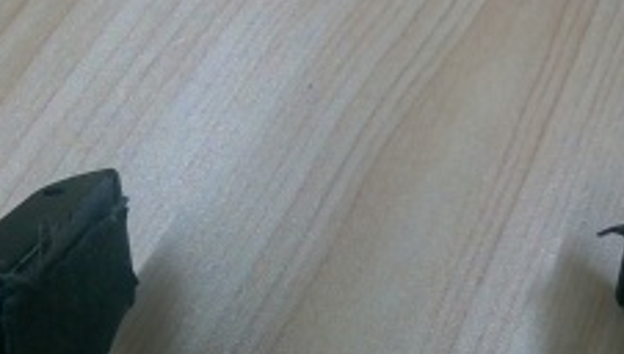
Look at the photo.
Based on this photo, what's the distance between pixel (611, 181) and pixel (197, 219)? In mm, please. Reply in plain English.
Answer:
Around 76 mm.
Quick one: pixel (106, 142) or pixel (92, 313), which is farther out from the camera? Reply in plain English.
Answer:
I'd go with pixel (106, 142).
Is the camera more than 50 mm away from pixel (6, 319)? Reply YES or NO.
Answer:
YES.
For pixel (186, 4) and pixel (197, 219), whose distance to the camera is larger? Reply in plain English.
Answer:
Pixel (186, 4) is further.
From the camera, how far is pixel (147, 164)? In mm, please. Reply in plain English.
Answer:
Somewhere near 112 mm.
